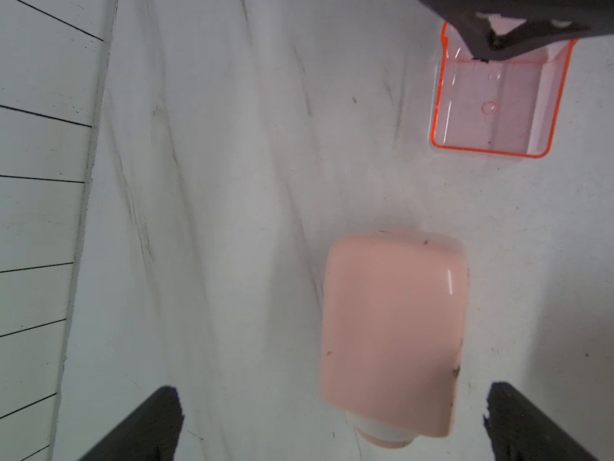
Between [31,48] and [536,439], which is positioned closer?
[536,439]

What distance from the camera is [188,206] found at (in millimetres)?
238

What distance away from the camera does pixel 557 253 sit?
154 mm

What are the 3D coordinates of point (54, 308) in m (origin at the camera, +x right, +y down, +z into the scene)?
(-0.236, 0.067, 0.314)

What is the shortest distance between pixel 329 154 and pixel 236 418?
0.594 feet

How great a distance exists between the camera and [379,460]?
197 mm

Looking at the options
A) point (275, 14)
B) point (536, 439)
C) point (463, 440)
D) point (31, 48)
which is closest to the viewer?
point (536, 439)

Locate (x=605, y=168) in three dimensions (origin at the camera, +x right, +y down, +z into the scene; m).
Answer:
(0.138, -0.027, 0.145)

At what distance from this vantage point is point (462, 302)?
0.345 feet

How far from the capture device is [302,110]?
0.198 metres

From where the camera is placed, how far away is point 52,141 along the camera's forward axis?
0.277 m

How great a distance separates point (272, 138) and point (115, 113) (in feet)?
0.476

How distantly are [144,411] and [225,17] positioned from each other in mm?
221

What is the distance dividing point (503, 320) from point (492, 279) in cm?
2.0

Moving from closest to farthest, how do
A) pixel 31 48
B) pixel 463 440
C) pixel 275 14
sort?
pixel 463 440
pixel 275 14
pixel 31 48

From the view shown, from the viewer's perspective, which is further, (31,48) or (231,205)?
(31,48)

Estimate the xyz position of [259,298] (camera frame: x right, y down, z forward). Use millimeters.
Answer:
(-31, 42, 220)

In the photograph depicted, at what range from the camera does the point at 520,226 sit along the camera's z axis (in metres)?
0.160

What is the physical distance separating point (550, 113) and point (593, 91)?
19 millimetres

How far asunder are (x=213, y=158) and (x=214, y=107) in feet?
0.108

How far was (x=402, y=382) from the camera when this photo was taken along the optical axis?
111 millimetres

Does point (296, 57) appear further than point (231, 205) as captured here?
No

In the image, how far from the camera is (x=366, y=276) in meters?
0.112
